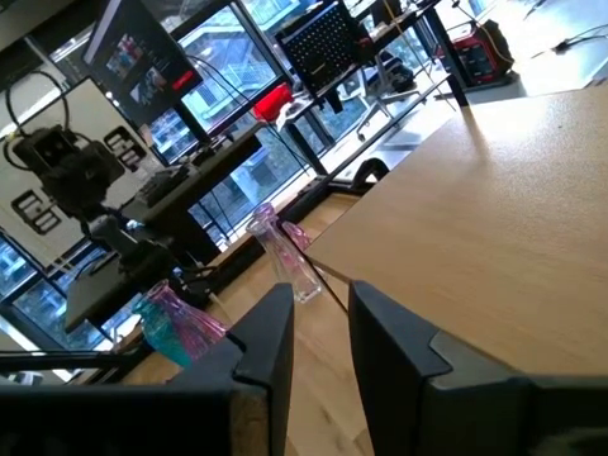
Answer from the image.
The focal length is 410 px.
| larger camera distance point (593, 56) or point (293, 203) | point (593, 56) |
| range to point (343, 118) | 3.96 m |
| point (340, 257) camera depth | 0.29 m |
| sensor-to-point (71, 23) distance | 3.12 m |
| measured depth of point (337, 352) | 0.45 m |
